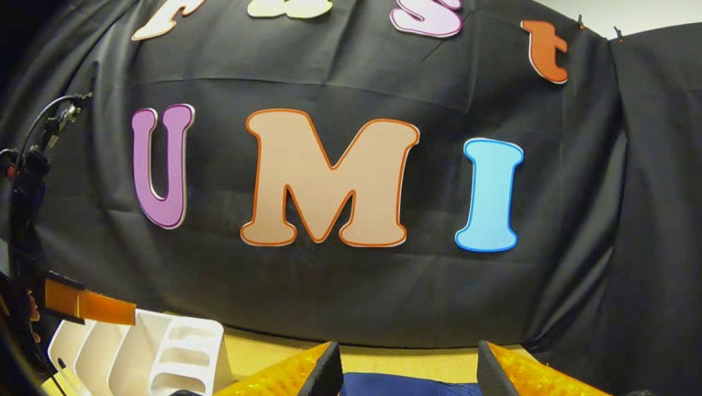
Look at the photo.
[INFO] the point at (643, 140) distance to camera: 23 in.
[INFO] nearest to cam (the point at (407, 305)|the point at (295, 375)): The point at (295, 375).
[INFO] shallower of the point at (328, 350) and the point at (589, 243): The point at (328, 350).
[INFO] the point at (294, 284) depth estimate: 24 in.
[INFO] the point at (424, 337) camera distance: 25 in.
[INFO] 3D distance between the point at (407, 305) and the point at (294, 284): 10 in.
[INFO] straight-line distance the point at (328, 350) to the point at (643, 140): 42 in.
